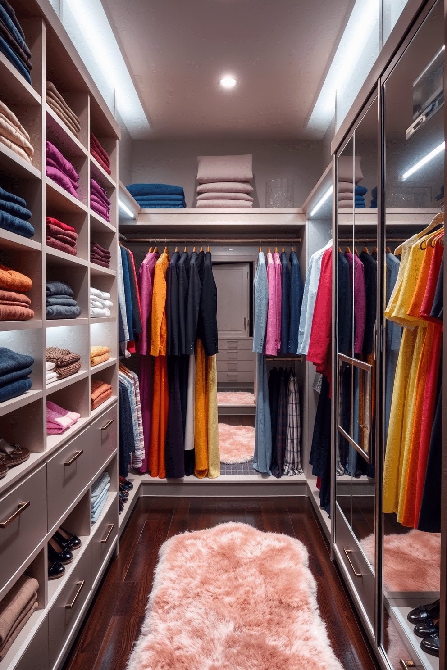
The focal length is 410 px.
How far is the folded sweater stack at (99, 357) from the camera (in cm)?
202.7
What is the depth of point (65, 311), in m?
1.579
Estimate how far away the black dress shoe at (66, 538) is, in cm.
168.5
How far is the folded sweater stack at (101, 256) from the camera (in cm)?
209.8
